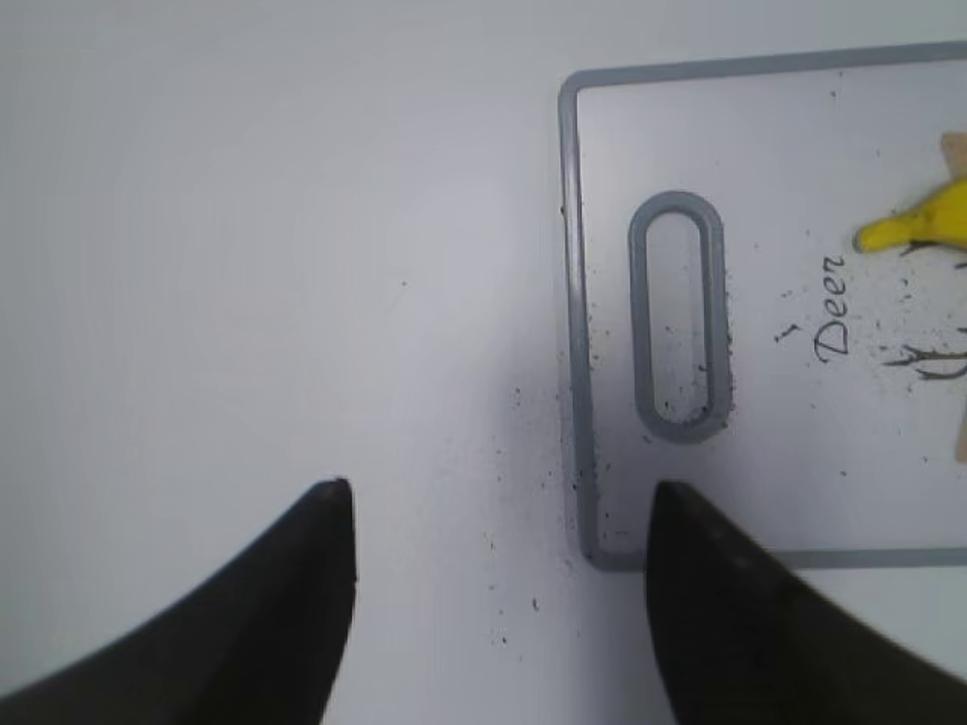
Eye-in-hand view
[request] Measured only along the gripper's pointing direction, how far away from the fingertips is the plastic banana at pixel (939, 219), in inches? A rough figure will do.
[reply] Estimated 8 in.
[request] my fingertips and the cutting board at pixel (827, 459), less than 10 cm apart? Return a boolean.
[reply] False
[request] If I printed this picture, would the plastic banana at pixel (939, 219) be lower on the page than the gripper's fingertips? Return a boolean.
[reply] False.
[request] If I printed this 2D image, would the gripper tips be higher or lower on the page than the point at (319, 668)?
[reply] In the 2D image, the gripper tips appear higher than the point at (319, 668).
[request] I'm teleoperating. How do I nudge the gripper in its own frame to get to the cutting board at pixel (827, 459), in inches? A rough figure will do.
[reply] Go 6 in to the right, 3 in down and 7 in forward.
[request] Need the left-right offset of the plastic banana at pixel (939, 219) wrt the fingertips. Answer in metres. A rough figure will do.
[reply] It comes to 0.17 m to the right.
